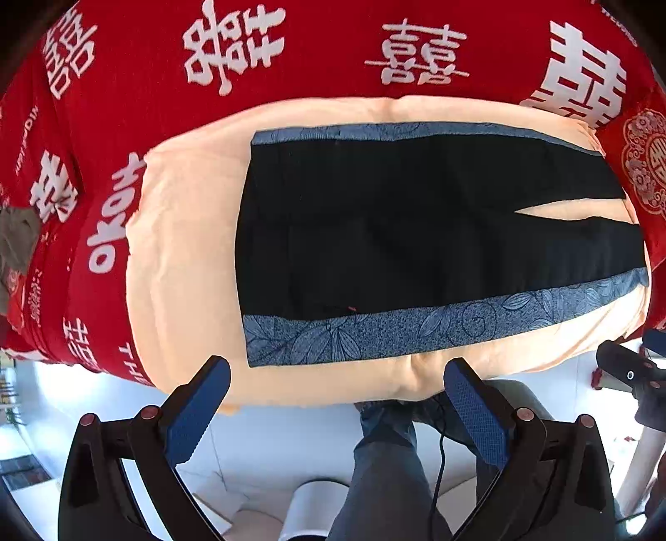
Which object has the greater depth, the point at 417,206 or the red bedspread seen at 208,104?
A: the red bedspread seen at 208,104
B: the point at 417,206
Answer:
A
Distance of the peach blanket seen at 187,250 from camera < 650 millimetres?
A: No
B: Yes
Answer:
B
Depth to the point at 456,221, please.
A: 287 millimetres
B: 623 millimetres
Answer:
A
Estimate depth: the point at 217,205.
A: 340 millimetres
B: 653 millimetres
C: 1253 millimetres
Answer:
A
